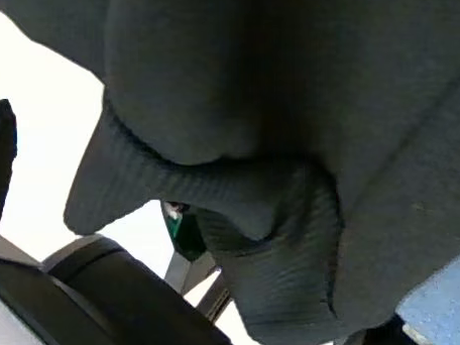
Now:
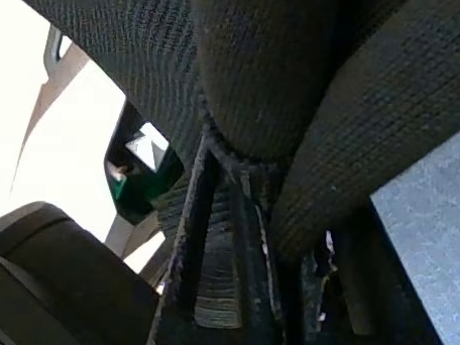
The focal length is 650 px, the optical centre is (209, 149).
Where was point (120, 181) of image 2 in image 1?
[177, 219]
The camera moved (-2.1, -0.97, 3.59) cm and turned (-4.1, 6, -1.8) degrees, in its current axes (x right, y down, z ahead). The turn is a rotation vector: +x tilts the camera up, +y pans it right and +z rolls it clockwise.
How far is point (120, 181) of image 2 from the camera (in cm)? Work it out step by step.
Match in image 1: (177, 219)
Lens distortion: small
Without the rotation = (177, 219) rotated by (4.1, -6, 1.8) degrees = (107, 171)
Parallax in x = 107 - 120 = -13 px
Pixels from centre = 107 - 209 = -102 px
Depth = (focal length * move right - pixels from centre * move ahead) / parallax = (650 * (-2.1) - (-102) * 3.59) / (-13) = (-1365 - (-366.18)) / (-13) = -998.82 / (-13) = 76.8 cm
